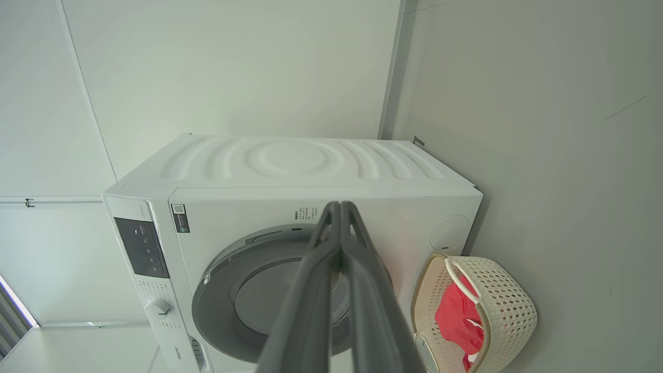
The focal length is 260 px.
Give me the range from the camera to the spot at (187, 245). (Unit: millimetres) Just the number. 510
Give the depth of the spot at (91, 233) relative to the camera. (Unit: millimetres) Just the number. 1057
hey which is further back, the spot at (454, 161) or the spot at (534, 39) spot at (454, 161)
